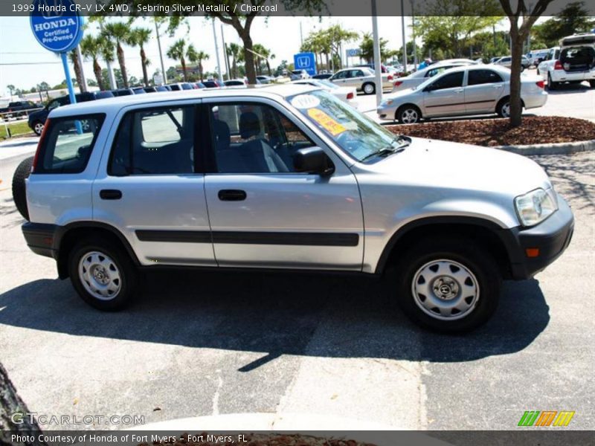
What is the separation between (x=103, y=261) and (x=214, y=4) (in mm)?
8176

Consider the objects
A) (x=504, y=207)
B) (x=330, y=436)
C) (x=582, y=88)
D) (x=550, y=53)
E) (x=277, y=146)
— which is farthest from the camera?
(x=550, y=53)

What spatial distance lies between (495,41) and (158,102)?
7818 centimetres

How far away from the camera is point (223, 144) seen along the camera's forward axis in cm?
447

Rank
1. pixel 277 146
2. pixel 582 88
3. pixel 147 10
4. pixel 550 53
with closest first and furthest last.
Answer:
pixel 277 146, pixel 147 10, pixel 582 88, pixel 550 53

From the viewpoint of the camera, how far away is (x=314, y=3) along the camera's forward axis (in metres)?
13.9

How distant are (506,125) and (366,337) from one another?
8.91m

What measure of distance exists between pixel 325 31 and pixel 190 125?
6163 cm

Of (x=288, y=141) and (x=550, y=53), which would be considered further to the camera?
(x=550, y=53)

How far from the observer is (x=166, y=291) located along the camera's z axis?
5379 millimetres

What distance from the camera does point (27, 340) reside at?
4598 mm

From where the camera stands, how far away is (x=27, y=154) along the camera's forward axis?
1920cm

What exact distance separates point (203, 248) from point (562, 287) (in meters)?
3.06

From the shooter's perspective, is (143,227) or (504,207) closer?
(504,207)

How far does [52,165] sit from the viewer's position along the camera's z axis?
499 centimetres

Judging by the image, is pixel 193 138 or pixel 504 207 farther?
pixel 193 138

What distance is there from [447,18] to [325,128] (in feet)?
147

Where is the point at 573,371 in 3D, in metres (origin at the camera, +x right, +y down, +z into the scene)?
(1.75, 0.94, 3.43)

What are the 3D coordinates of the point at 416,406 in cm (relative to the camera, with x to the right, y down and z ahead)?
(71, 109, 322)

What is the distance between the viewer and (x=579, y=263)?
511cm

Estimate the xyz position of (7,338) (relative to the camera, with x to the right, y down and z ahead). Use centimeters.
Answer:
(-248, 99, 466)

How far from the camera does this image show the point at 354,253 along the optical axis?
4.06 metres

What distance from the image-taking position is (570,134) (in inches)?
405
